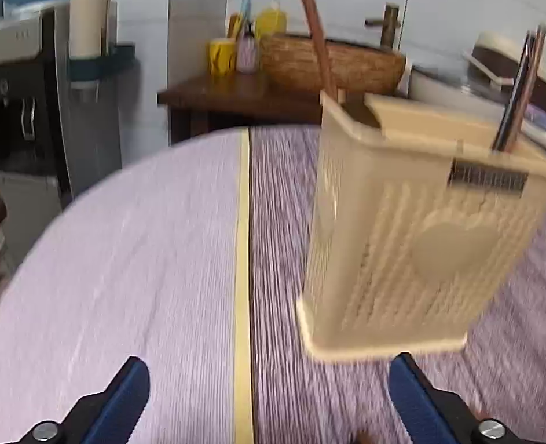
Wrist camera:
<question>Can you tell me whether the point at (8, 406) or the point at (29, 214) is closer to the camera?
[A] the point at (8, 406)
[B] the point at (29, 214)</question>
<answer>A</answer>
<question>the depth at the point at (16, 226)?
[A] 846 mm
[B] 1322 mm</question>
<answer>A</answer>
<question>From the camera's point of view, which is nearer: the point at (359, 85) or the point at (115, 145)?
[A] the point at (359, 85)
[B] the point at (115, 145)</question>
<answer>A</answer>
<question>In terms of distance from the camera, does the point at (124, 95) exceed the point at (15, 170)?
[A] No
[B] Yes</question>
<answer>B</answer>
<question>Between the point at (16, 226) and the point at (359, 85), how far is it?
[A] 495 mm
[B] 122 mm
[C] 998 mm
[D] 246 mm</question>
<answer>C</answer>
